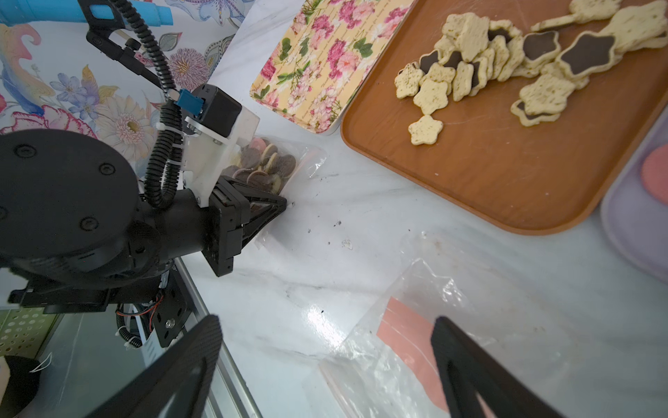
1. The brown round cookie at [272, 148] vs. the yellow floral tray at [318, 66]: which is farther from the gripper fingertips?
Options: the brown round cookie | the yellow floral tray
the yellow floral tray
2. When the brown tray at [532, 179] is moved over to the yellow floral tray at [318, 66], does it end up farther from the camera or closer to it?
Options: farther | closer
farther
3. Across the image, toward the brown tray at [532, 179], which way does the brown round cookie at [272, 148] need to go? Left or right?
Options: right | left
right
